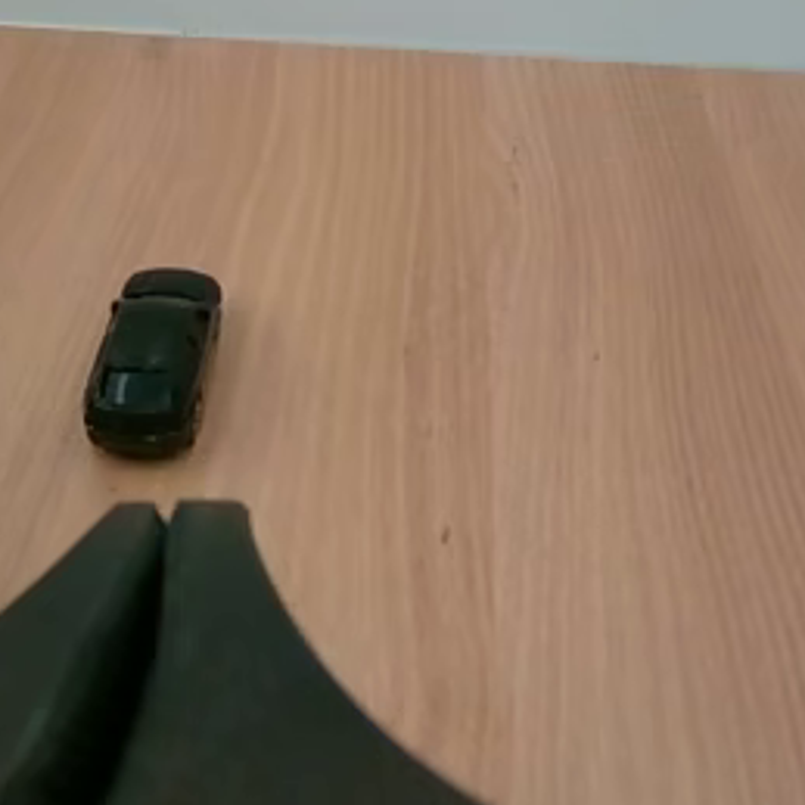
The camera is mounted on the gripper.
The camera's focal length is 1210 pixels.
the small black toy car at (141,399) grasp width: 3 cm
